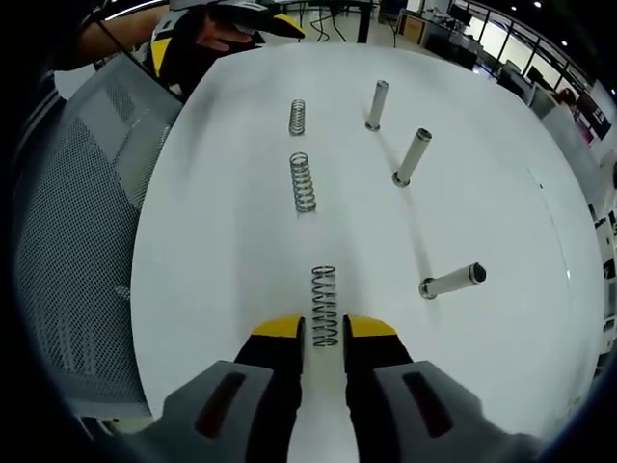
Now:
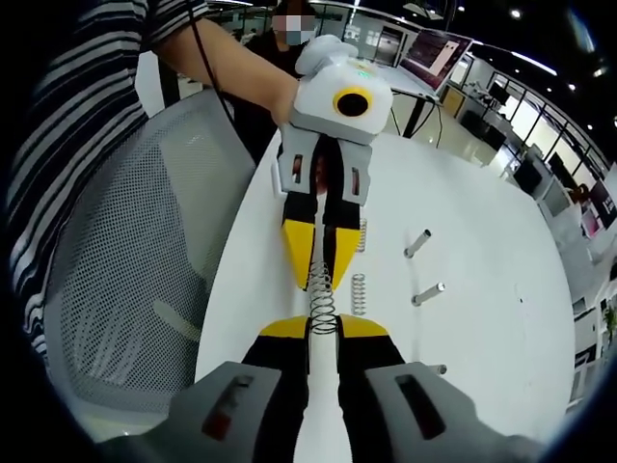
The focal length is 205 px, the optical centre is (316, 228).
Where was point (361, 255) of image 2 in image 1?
[300, 136]
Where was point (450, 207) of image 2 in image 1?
[418, 86]
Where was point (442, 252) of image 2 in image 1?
[420, 122]
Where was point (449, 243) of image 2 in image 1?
[427, 114]
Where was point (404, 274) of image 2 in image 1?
[370, 146]
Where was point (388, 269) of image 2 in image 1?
[343, 144]
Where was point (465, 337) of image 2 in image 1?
[490, 225]
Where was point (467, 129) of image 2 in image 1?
[433, 53]
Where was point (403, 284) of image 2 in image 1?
[371, 157]
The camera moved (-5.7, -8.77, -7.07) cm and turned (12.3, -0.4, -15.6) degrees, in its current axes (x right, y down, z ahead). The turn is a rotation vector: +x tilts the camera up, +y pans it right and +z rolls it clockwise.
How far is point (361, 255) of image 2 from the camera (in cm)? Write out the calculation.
In image 1: (300, 136)
Lens distortion: too large to triangulate
Depth by eye ≈ 27.7 cm
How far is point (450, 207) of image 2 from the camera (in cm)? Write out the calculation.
In image 1: (418, 86)
Lens distortion: too large to triangulate
Depth by eye ≈ 37.2 cm
